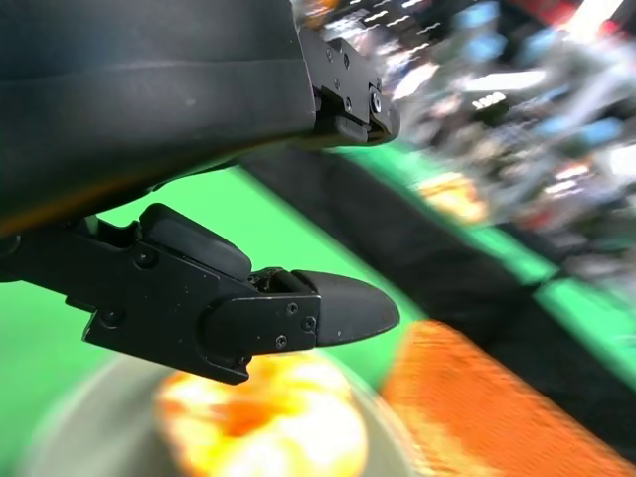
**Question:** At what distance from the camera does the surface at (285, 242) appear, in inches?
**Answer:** 21.4

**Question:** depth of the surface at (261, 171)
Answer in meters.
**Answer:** 0.943

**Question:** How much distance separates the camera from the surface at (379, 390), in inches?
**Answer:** 15.8

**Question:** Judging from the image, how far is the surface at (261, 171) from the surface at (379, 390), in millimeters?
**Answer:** 661

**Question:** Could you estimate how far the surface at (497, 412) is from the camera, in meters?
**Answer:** 0.406

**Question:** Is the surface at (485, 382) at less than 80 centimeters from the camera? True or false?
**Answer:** True.

